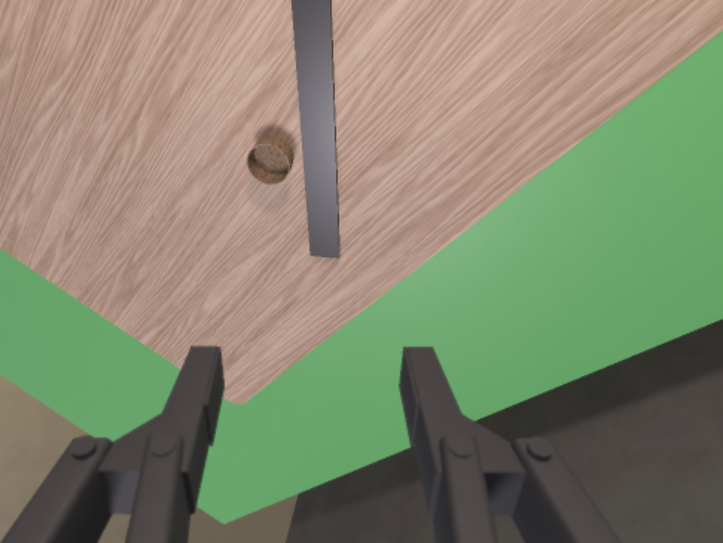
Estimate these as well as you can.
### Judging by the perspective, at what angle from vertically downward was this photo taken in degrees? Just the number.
39

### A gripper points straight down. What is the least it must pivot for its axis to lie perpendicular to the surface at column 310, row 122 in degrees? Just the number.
0

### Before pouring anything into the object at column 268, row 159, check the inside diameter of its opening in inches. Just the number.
1.4

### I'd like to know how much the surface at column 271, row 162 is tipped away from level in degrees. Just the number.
1

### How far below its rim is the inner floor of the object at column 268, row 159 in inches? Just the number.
0.6

